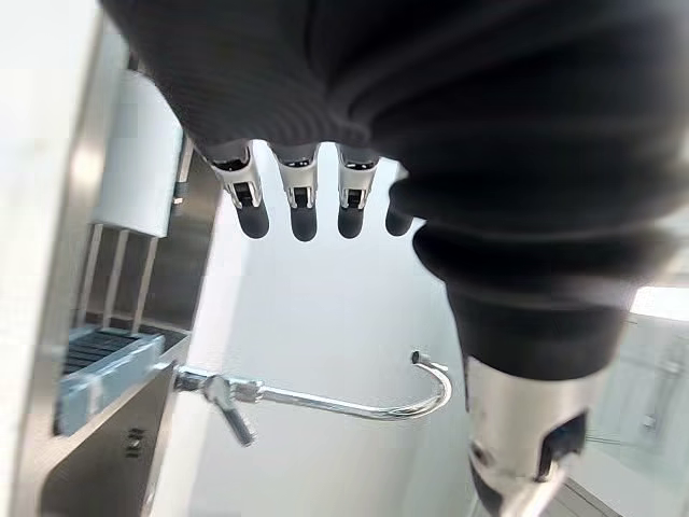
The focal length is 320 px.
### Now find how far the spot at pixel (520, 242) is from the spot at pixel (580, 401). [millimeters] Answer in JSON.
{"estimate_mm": 41}

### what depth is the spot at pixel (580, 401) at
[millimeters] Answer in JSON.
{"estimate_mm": 72}

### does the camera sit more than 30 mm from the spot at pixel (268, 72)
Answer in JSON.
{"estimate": true}

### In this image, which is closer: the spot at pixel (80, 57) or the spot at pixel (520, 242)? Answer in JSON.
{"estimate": "spot at pixel (520, 242)"}

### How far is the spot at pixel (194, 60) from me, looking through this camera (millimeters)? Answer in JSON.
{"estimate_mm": 65}

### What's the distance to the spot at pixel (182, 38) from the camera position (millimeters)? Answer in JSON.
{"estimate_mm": 61}

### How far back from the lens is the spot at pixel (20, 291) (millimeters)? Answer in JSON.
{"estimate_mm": 162}

